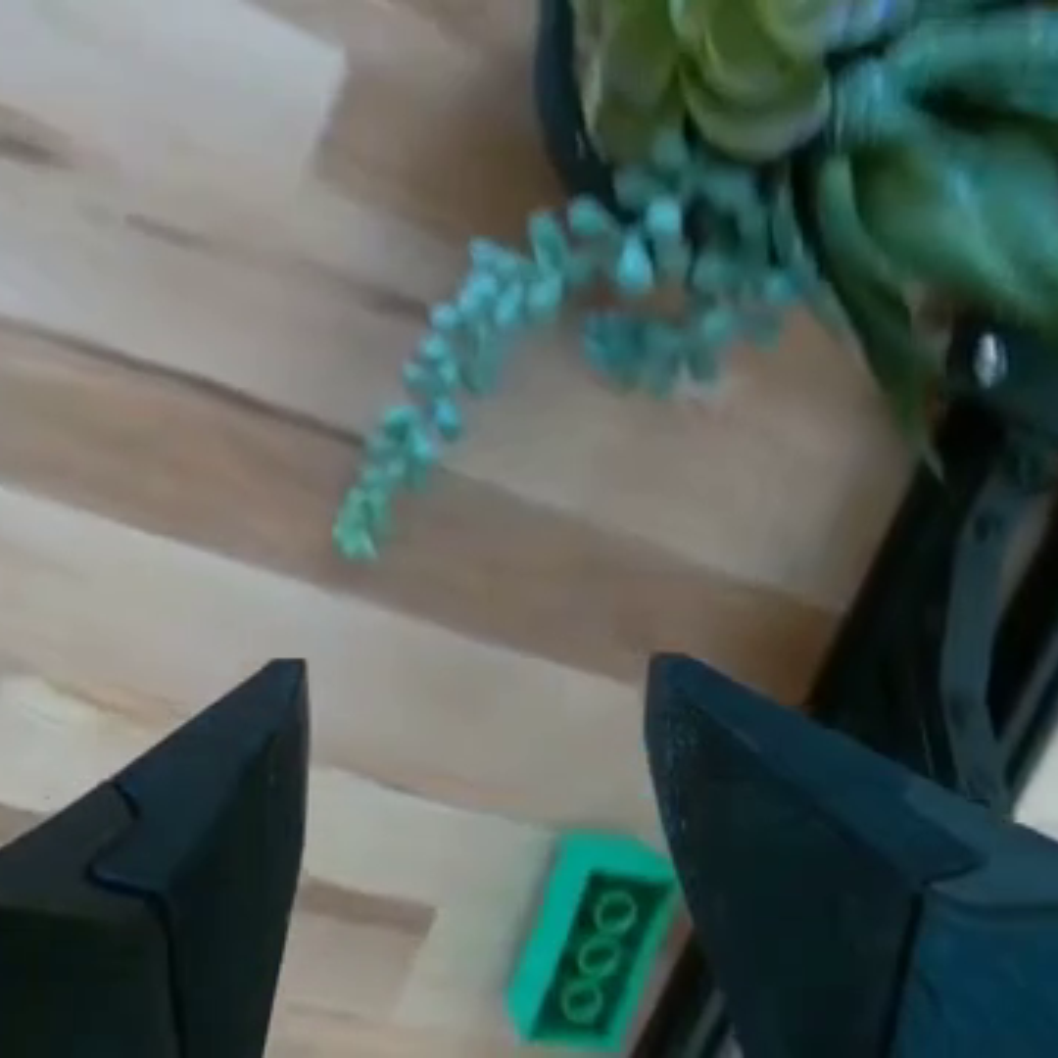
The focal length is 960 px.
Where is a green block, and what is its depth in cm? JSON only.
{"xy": [609, 894], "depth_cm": 28.5}
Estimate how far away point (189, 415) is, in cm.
25.1
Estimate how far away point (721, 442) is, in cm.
27.9
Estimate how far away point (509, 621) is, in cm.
28.0
